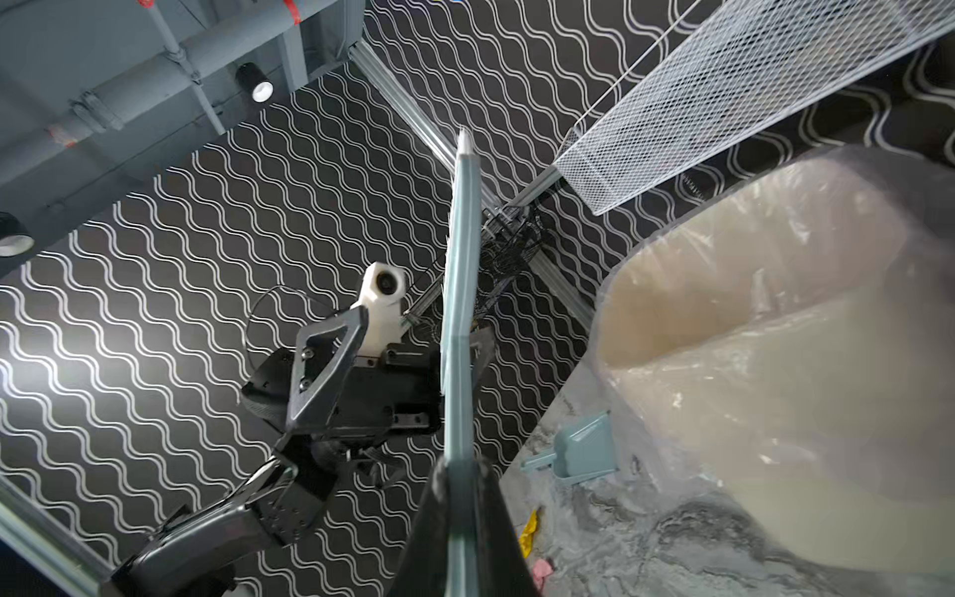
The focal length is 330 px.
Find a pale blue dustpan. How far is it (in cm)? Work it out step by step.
Pixel: (583, 448)
Endpoints: (561, 429), (580, 482)
Size in pixels = √((580 - 561)² + (482 - 429)²) = 56 px
Physical size ≈ 11.3 cm
Depth = focal length · physical size / size in pixels = 330 · 11.3 / 56 = 66.6 cm
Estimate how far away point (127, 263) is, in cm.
63.5
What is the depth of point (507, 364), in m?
0.87
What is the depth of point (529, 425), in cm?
87.0
